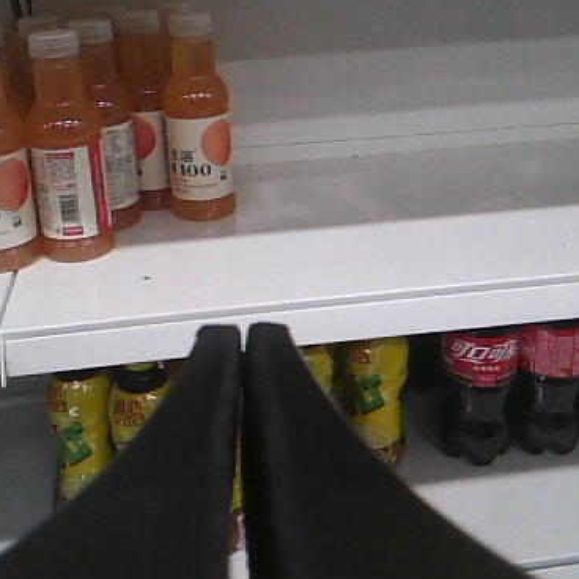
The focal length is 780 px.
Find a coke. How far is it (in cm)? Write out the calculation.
Location: (482, 356)
Edge pixels: (446, 394), (507, 395)
Size in the image = sqrt((507 - 446)^2 + (395 - 394)^2) = 61 px
Physical size: about 6.3 cm
Depth = focal length * physical size / size in the image = 780 * 6.3 / 61 = 80.6 cm
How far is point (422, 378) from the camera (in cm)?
91.3
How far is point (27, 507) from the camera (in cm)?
83.0
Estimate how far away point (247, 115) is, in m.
0.91
